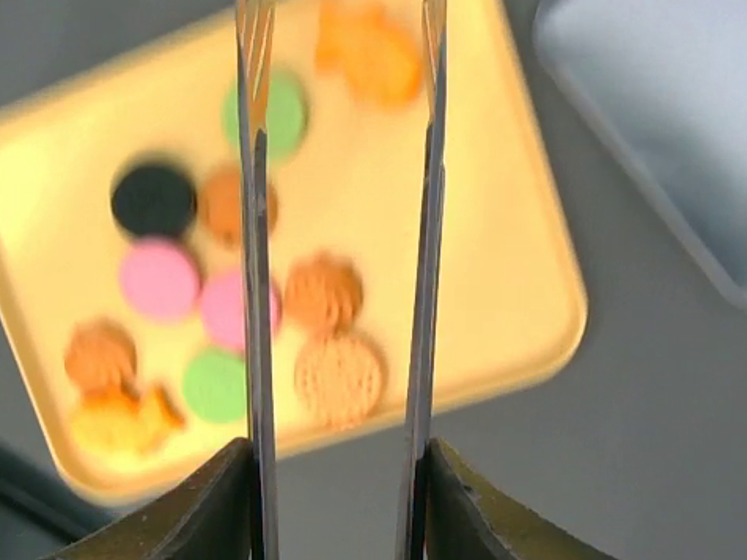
When adding a border on one side to centre the black cookie @ column 153, row 202, which side gets the border, left or right? Left
If the wrist rolled 180 degrees so the camera is upside down, would the black cookie @ column 153, row 202 show up to the right or left of the orange swirl cookie @ column 338, row 368? Right
If this photo were flipped upside down, would the orange swirl cookie @ column 338, row 368 appear above the black cookie @ column 153, row 202? Yes
